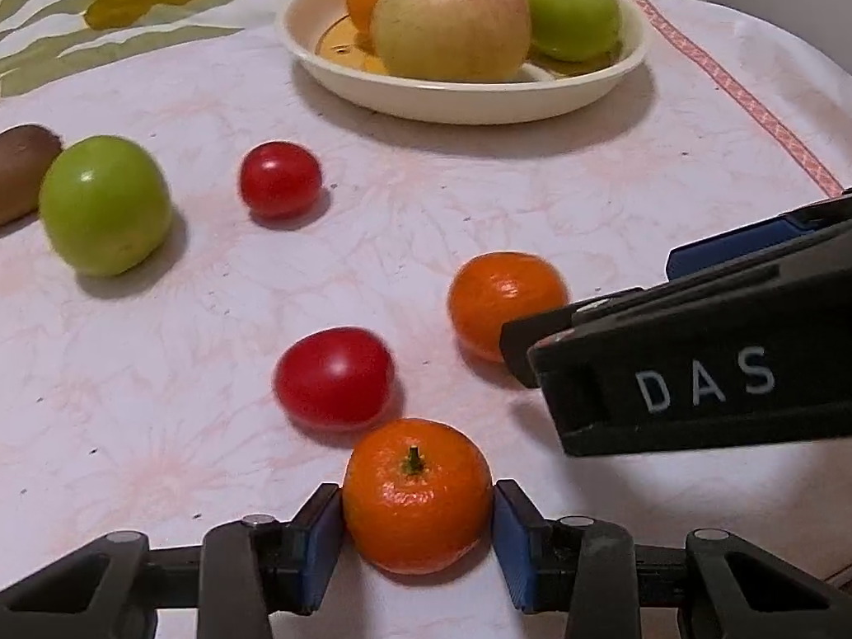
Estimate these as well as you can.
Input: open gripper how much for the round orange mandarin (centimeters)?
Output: 3.5
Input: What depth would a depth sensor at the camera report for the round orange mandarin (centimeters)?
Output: 13.4
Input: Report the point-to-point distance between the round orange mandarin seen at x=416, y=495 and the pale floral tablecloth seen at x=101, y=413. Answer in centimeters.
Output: 11.9
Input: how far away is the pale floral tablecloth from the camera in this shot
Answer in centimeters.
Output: 18.7
